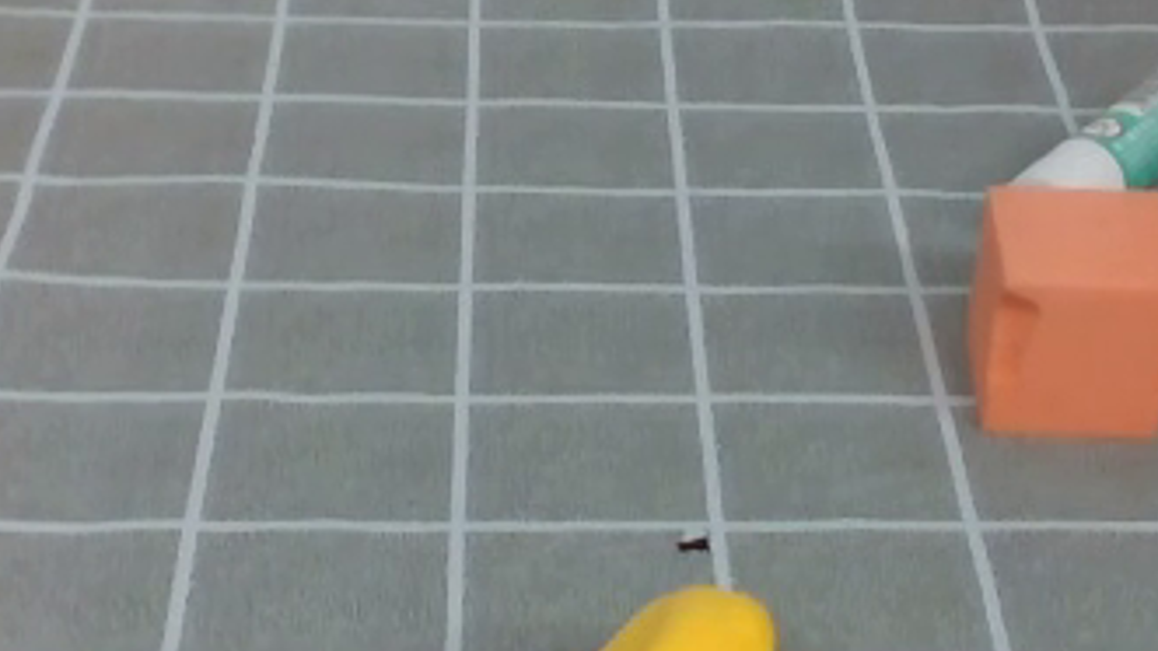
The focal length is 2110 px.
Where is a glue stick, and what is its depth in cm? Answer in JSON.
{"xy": [1135, 141], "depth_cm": 48.6}
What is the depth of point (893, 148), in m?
0.514
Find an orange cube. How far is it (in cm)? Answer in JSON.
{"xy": [1079, 302], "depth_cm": 41.1}
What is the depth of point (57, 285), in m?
0.458
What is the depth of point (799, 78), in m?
0.537
